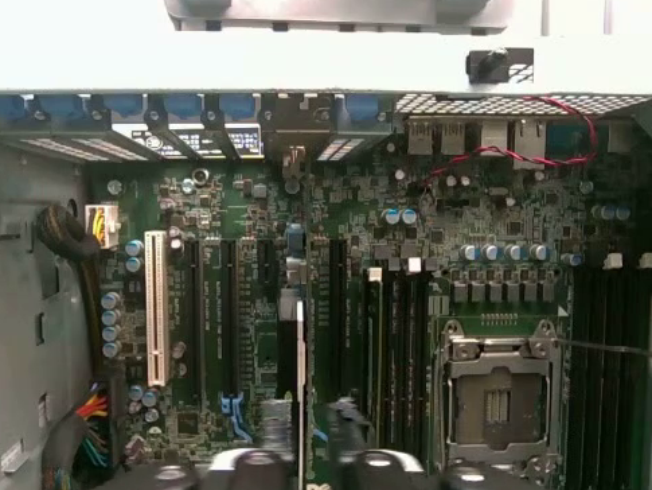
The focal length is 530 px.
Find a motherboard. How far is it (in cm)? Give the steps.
Pixel: (398, 279)
Edge pixels: (127, 375), (576, 316)
Span in pixels = √((576 - 127)² + (375 - 316)²) = 453 px
Actual span ≈ 26.3 cm
Depth = focal length · actual span / span in pixels = 530 · 26.3 / 453 = 30.8 cm
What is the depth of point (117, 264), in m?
0.300
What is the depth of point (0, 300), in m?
0.208
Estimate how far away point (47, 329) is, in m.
0.251
